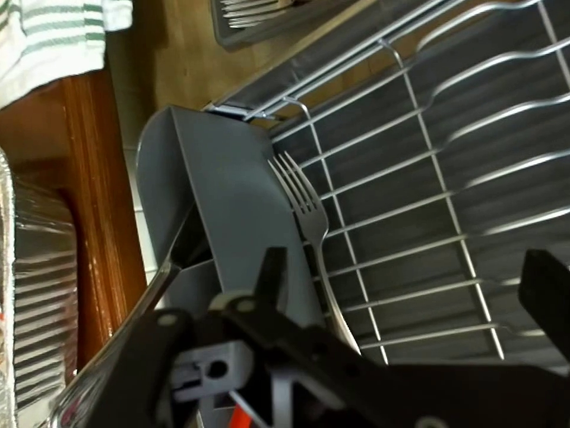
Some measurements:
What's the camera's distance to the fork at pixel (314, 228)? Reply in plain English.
Roughly 36.1 centimetres.

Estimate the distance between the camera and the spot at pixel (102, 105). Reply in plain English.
36.7 centimetres or so.

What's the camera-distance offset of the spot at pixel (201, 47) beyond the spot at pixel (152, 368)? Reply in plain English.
Roughly 39.7 centimetres farther from the camera.

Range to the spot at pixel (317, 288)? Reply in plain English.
37.2 centimetres, roughly.

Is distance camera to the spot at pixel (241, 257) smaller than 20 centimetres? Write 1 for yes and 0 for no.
0

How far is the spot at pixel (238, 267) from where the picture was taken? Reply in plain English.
Roughly 29.7 centimetres from the viewpoint.

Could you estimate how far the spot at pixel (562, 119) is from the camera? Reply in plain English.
Depth: 26.5 centimetres.

